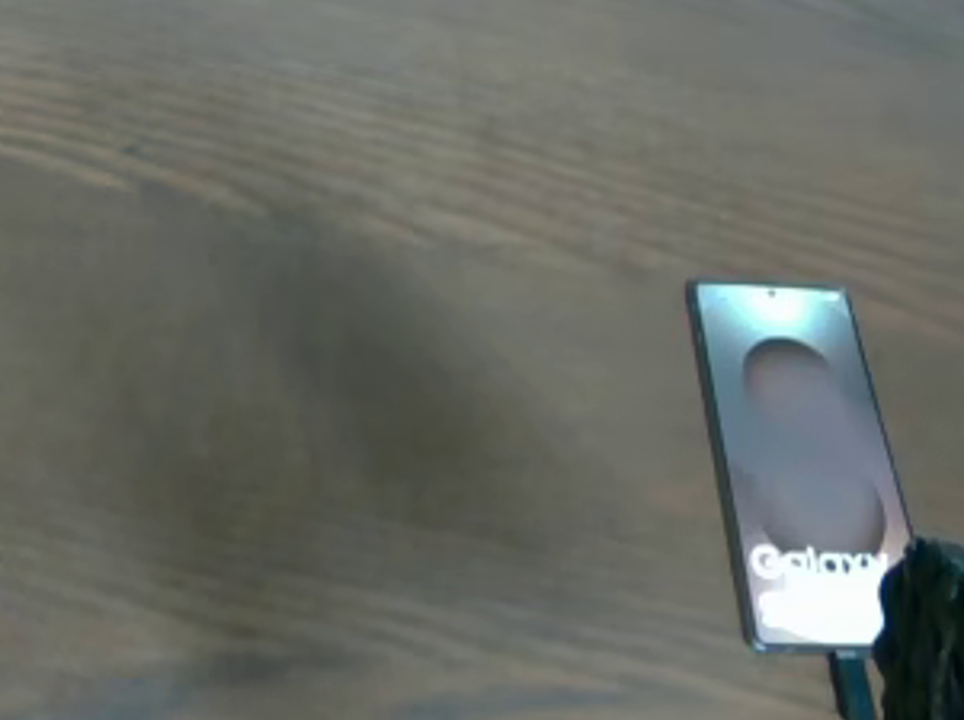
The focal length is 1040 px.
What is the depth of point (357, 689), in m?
0.364
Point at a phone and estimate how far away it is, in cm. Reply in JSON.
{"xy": [802, 443], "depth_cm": 44.7}
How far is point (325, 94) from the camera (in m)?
0.514
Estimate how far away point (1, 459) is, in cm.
38.9
